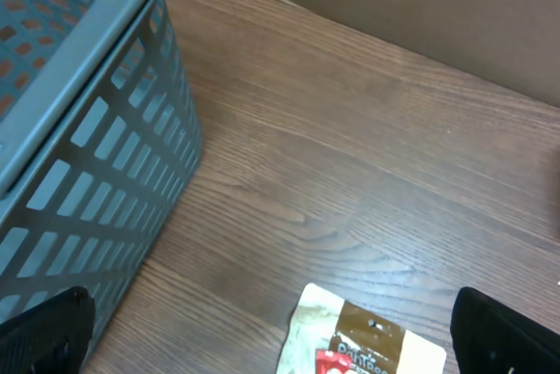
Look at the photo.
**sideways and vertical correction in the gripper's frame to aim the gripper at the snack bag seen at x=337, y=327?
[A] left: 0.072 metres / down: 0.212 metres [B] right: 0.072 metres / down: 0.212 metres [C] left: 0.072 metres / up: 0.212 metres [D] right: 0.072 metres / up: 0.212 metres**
B

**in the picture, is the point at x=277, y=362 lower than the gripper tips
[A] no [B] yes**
B

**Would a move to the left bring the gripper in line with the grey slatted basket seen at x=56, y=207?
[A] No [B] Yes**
B

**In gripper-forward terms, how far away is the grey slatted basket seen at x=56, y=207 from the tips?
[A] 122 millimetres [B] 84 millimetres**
B

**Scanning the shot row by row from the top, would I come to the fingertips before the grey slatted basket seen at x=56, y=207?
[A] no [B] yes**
A

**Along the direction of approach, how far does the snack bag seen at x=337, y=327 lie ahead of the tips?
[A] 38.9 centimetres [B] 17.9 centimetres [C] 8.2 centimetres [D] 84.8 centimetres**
B

